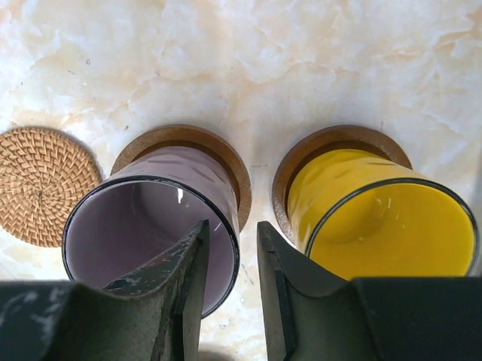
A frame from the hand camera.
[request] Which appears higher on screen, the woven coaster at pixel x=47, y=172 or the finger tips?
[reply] the woven coaster at pixel x=47, y=172
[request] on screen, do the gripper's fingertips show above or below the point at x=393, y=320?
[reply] above
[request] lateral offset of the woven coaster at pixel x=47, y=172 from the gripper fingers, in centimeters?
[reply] left: 14.5 cm
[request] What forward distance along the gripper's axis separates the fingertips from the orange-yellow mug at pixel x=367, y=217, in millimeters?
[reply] 44 mm
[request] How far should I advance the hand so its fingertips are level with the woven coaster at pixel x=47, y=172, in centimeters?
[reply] 7.1 cm
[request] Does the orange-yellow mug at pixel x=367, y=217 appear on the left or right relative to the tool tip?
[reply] right
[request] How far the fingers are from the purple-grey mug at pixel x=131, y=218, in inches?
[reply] 4.0 in
